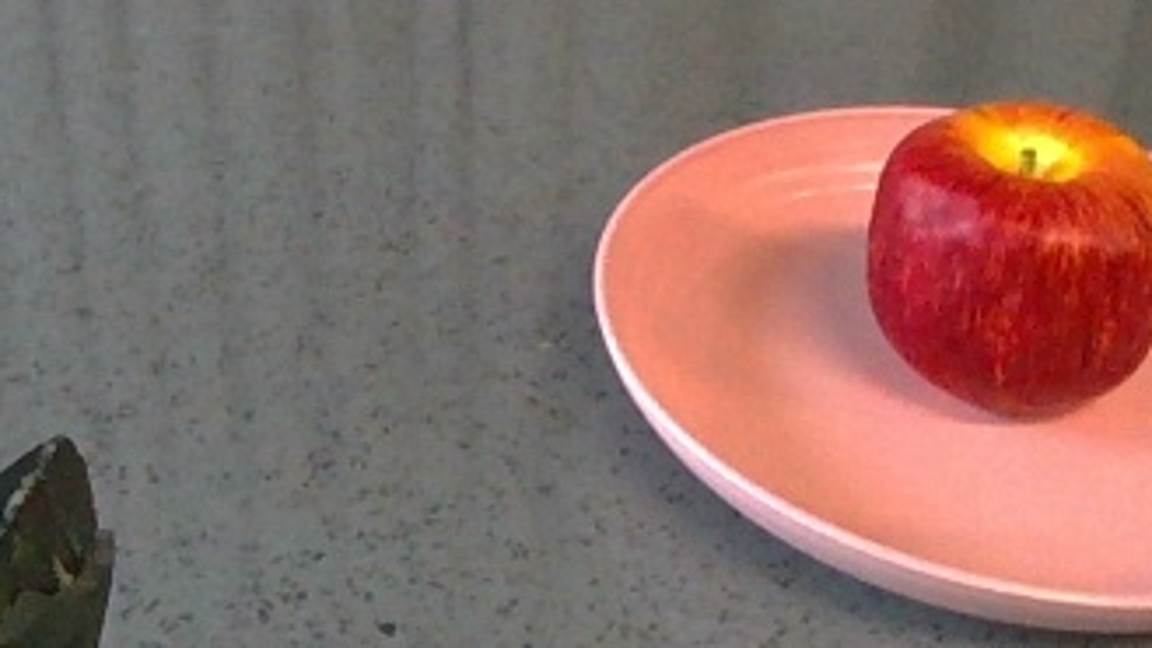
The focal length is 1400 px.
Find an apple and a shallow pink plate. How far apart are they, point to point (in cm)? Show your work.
Apple: at (1027, 215), depth ≈ 30.4 cm
Shallow pink plate: at (1111, 513), depth ≈ 31.4 cm
Gap across the image ≈ 7.1 cm
Depth gap = 31.4 − 30.4 = 1.0 cm
Distance = √(gap across the image² + depth gap²) = √(7.1² + 1.0²) = 7.2 cm
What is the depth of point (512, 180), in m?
0.448
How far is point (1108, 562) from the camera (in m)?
0.300
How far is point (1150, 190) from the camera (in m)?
0.314
